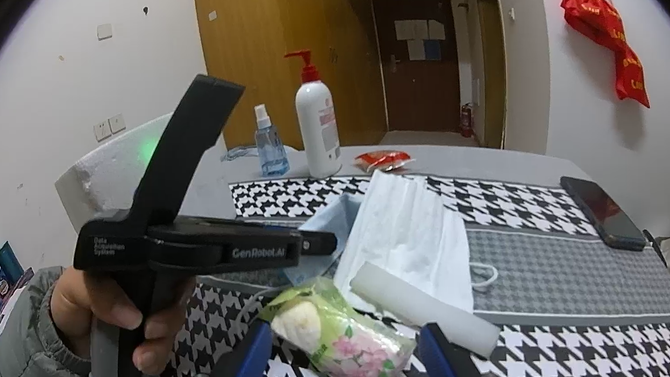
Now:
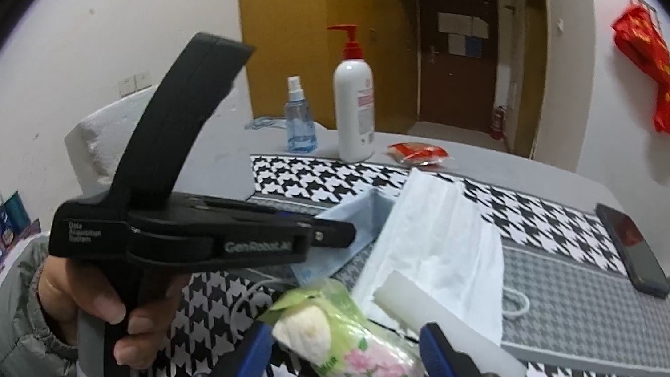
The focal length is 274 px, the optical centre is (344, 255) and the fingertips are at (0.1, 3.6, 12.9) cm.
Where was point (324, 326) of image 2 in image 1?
[315, 318]
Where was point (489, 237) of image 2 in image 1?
[451, 222]
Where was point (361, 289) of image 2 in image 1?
[339, 281]
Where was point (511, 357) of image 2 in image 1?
[485, 322]
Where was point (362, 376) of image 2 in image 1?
[350, 361]
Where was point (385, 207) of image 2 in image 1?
[355, 209]
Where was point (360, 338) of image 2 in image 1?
[346, 326]
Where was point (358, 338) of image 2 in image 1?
[345, 327]
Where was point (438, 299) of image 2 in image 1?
[409, 281]
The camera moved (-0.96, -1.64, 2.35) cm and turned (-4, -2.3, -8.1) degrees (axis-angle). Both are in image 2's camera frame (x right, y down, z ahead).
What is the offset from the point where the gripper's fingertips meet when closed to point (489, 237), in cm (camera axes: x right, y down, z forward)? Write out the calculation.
In image 1: (451, 222)
Lens distortion: too large to triangulate
Depth ≈ 20.4 cm
Right of the camera ≈ 12.1 cm
Down from the camera ≈ -1.4 cm
From the fingertips = (right, down, depth) − fingertips = (12.1, -1.4, 20.4) − (0.1, 3.6, 12.9) = (12.0, -5.0, 7.5) cm
Between the fingers? no
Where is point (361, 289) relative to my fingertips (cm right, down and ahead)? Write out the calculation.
In image 1: (339, 281)
Lens distortion: small
Without the rotation = (339, 281) rotated by (4, 2.3, 8.1) degrees = (348, 262)
Disparity in y = 262 − 289 = -27 px
Pixels from centre = 262 − 255 = 7 px
Depth = (focal length × move down − pixels from centre × move ahead) / disparity = (274 × (-1.64) − 7 × 2.35) / (-27) = (-449.36 − 16.45) / (-27) = -465.81 / (-27) = 17.3 cm
Right of the camera = (x − centre x) × depth / focal length = (361 − 344) × 17.3 / 274 = 1.1 cm
Down from the camera = (y − centre y) × depth / focal length = (289 − 255) × 17.3 / 274 = 2.1 cm
From the fingertips = (right, down, depth) − fingertips = (1.1, 2.1, 17.3) − (0.1, 3.6, 12.9) = (1.0, -1.5, 4.4) cm
Between the fingers? no
